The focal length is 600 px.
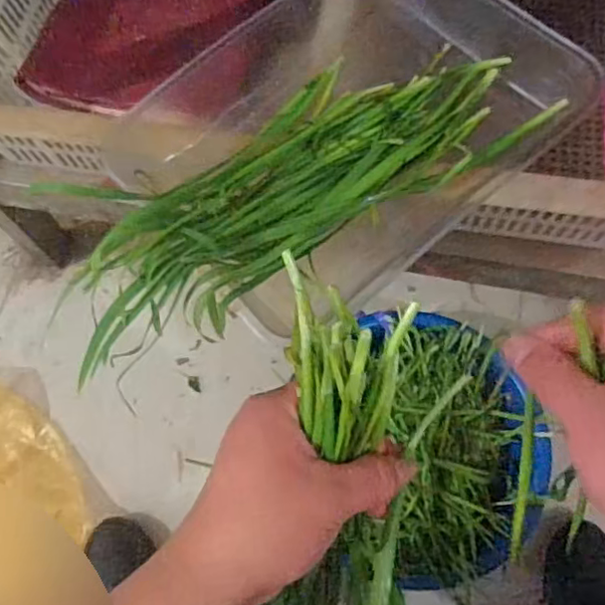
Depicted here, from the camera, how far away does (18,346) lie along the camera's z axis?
912 millimetres

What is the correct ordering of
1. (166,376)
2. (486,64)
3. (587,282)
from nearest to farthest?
(486,64), (587,282), (166,376)

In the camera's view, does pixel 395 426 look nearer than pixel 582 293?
No

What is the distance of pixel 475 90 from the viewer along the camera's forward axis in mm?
522

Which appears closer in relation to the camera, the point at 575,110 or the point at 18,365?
the point at 575,110

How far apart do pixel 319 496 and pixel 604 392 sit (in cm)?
13.8

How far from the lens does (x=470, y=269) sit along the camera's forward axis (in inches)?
27.34

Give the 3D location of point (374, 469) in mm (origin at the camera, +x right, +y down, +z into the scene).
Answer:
(34, 79, 287)

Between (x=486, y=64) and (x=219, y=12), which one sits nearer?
(x=486, y=64)

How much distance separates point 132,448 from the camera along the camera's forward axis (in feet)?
2.848

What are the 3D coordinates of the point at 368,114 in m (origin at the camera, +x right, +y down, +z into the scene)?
(0.057, -0.161, 0.519)

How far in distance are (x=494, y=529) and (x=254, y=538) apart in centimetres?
55.3

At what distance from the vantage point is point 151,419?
2.899 feet

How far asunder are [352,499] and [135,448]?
2.155 feet

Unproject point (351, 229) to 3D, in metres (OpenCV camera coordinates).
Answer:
(0.040, -0.060, 0.496)

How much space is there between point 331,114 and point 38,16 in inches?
17.57

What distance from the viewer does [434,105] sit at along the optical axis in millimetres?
527

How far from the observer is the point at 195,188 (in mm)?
480

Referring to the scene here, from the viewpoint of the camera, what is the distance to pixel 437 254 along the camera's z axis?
0.688m

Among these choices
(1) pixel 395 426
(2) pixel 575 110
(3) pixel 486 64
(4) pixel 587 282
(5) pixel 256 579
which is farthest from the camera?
(1) pixel 395 426

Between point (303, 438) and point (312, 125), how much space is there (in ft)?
1.071

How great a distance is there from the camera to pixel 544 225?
600 mm

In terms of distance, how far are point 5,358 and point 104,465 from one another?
0.228m
